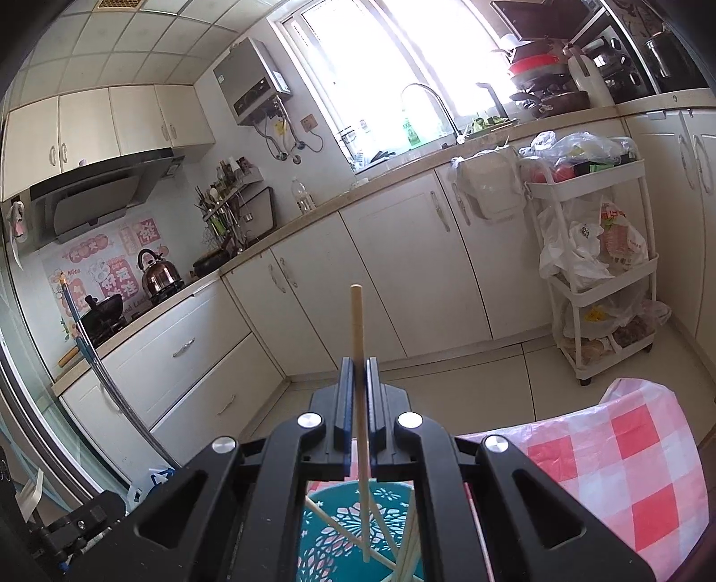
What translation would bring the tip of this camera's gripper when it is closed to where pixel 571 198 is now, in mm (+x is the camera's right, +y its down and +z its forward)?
(474, -264, 322)

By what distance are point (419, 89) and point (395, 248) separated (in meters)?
0.91

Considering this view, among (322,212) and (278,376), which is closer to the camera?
(322,212)

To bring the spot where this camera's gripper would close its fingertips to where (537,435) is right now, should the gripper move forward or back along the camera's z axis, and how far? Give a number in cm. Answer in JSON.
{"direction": "forward", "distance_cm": 11.5}

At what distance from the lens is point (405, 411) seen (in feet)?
0.28

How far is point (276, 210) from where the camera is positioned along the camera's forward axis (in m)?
1.59

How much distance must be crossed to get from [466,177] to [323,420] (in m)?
0.74

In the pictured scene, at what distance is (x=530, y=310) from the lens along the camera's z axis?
86.7cm

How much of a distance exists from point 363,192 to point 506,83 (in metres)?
0.94

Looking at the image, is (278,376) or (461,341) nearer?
(461,341)

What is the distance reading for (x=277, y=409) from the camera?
1344 millimetres

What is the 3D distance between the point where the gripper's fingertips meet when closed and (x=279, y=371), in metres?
1.55

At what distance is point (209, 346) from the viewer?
1.19 m

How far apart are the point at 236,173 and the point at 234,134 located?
283 millimetres

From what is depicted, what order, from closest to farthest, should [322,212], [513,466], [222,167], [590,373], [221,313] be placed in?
[513,466]
[590,373]
[322,212]
[221,313]
[222,167]

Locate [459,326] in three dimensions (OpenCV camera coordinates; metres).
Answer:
(0.395, 0.105, 1.039)

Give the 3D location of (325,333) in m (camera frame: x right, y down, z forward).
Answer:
(-0.171, 0.166, 1.346)

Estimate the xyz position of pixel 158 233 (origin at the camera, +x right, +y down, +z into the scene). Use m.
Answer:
(-1.366, -0.452, 1.463)

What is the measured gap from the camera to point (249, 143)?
4.722 ft

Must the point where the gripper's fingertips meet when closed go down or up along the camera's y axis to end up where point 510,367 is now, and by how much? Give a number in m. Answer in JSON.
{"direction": "down", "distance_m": 0.212}

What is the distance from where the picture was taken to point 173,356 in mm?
996

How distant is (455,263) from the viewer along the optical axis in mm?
929

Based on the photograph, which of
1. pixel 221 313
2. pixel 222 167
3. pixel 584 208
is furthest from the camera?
pixel 222 167

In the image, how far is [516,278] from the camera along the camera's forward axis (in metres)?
0.83

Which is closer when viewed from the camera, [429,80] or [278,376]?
[429,80]

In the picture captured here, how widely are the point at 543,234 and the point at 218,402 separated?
146.2 centimetres

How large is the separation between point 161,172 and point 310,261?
1187 mm
